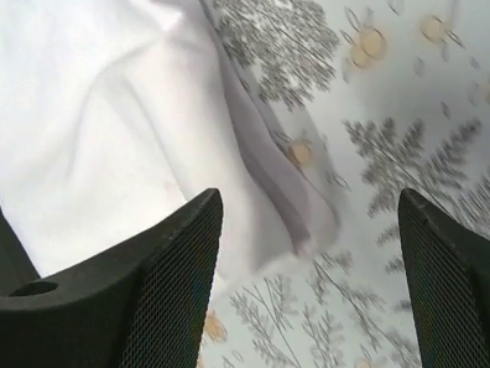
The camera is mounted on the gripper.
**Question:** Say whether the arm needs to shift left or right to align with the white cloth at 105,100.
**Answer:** Left.

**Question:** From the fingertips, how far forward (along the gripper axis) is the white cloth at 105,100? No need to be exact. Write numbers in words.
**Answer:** Seven centimetres.

